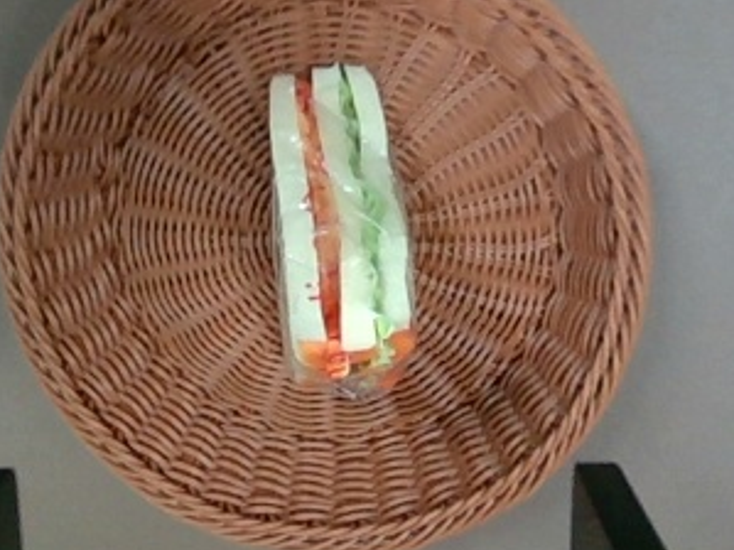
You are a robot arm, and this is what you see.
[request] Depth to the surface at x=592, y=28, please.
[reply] 16.9 inches.
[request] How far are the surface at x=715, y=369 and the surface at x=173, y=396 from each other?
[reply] 10.6 inches.
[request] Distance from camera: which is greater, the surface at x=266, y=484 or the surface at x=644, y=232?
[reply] The surface at x=266, y=484.
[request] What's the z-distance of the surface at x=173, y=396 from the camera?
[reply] 19.3 inches.
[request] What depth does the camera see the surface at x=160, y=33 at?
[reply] 17.2 inches.
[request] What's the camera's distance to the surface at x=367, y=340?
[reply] 13.9 inches.
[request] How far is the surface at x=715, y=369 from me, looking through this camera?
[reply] 18.3 inches.
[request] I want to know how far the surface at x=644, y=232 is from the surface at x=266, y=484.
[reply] 8.6 inches.
